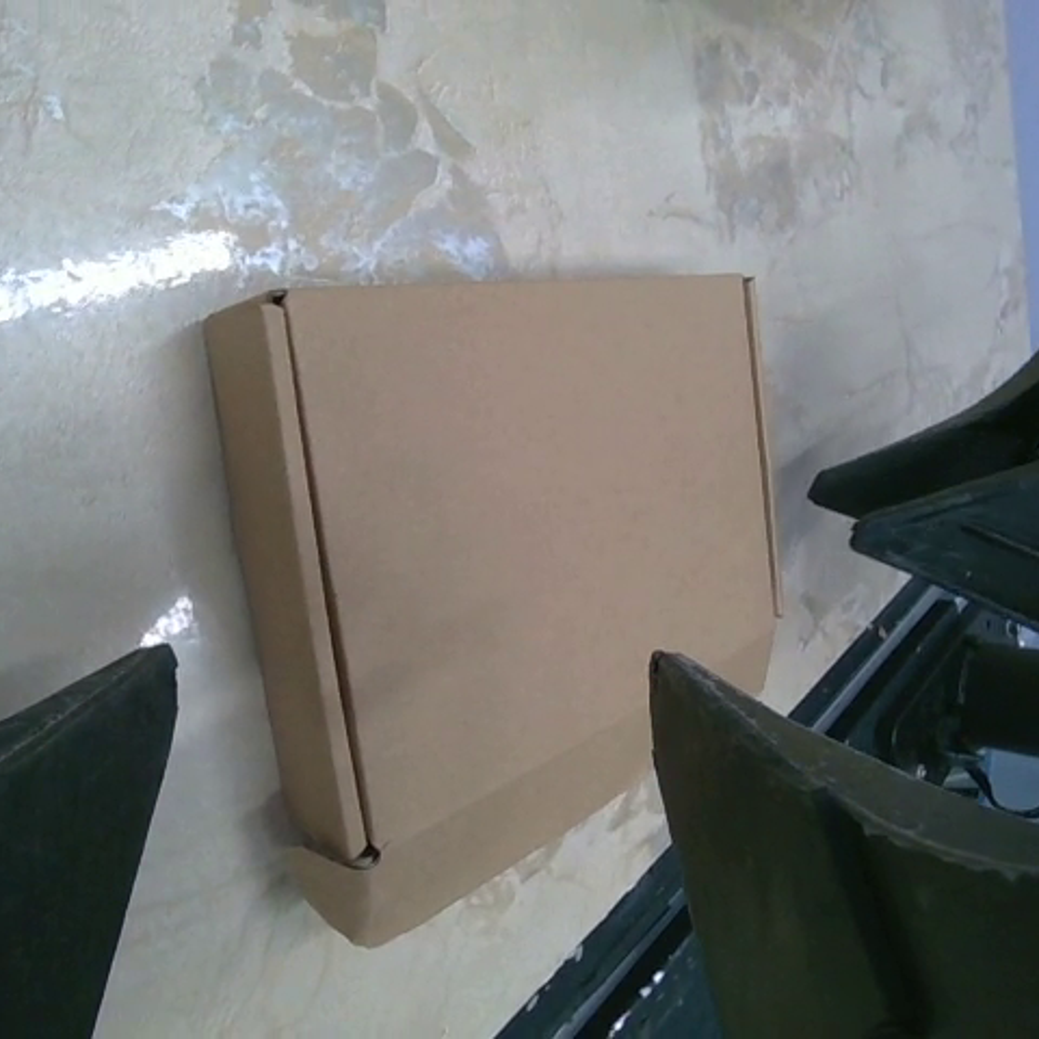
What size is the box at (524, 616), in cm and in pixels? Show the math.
Actual size ≈ 15.8 cm
Edges: (475, 285), (557, 837)
Size in pixels = sqrt((557 - 475)^2 + (837 - 285)^2) = 558 px
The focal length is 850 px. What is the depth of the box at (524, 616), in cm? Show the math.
Depth = focal length * actual size / size in pixels = 850 * 15.8 / 558 = 24.1 cm
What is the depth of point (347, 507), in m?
0.190
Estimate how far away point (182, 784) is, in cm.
20.3
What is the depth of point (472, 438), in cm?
21.4
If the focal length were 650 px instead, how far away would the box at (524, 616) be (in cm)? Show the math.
Depth = focal length * actual size / size in pixels = 650 * 15.8 / 558 = 18.4 cm
